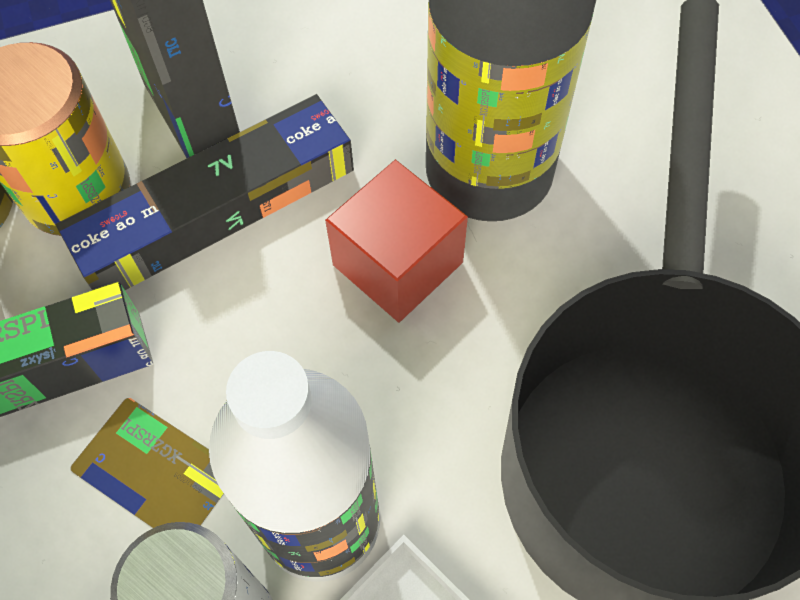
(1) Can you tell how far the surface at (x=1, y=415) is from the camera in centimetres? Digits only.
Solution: 55.9
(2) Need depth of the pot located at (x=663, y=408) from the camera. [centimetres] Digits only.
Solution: 55.3
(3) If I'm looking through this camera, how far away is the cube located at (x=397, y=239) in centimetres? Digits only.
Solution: 54.3
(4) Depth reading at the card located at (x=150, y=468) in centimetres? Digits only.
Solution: 54.5
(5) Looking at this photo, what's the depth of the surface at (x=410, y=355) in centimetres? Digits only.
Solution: 57.5
